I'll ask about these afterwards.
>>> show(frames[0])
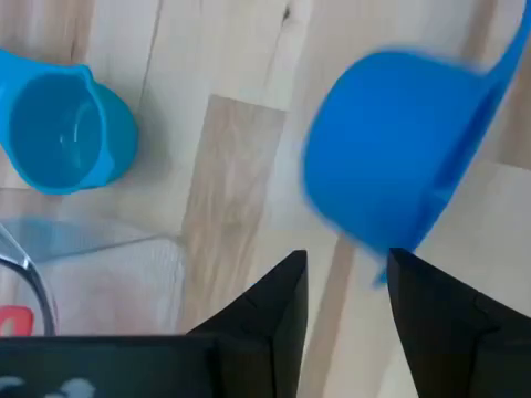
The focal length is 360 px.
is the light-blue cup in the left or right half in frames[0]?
Left.
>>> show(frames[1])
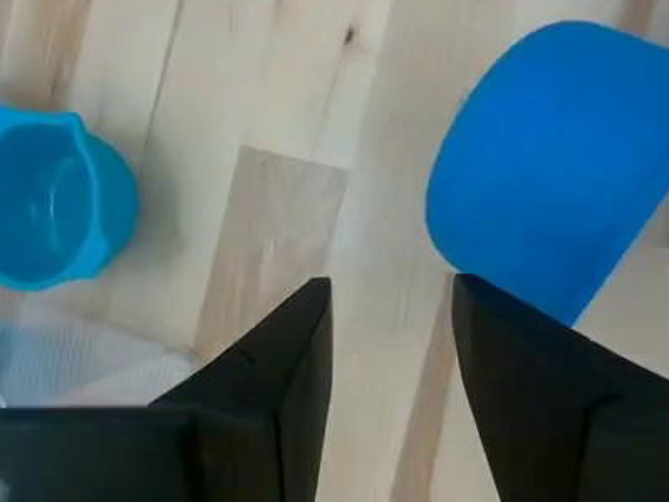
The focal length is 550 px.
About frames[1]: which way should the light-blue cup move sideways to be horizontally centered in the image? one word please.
Right.
